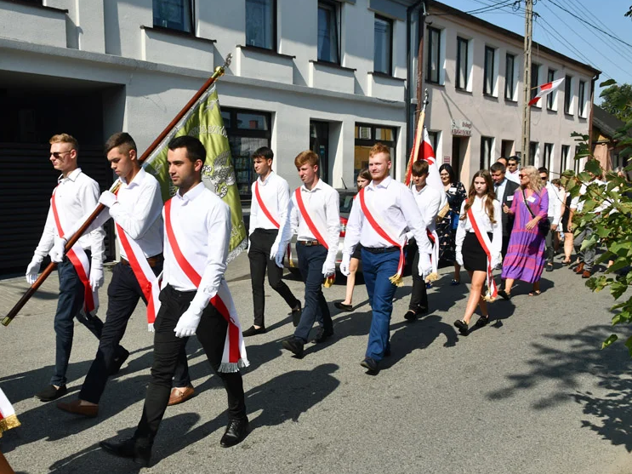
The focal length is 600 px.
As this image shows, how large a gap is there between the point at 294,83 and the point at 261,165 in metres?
8.68

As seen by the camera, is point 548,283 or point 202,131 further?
point 548,283

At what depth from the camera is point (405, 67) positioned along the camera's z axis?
1835 cm

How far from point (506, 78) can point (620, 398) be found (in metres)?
22.1

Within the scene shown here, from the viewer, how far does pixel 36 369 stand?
210 inches

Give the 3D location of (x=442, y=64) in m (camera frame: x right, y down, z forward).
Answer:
(4.25, -5.79, 20.29)

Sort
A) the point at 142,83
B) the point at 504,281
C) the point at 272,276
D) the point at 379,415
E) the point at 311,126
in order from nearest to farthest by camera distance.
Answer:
the point at 379,415
the point at 272,276
the point at 504,281
the point at 142,83
the point at 311,126

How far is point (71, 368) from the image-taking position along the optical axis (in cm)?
539

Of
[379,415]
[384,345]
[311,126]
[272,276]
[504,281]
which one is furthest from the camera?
[311,126]

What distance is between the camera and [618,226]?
320 centimetres

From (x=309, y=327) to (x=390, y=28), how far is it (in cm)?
1442

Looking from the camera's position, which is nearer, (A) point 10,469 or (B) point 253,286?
(A) point 10,469

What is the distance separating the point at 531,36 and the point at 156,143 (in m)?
19.2

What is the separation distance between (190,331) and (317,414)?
1442 millimetres

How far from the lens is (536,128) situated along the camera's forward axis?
27344 millimetres

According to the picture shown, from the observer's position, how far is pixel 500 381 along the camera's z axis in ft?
16.8

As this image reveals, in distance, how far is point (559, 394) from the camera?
4853 mm

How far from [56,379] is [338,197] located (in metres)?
3.05

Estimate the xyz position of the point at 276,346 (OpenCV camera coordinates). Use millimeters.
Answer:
(-404, 1109, 6083)

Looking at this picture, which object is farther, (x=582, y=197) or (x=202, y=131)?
(x=202, y=131)

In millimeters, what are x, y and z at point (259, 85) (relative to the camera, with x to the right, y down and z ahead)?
(-1267, -3416, 13647)

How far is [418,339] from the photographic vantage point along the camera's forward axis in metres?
6.45

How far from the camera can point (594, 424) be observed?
4.28 metres
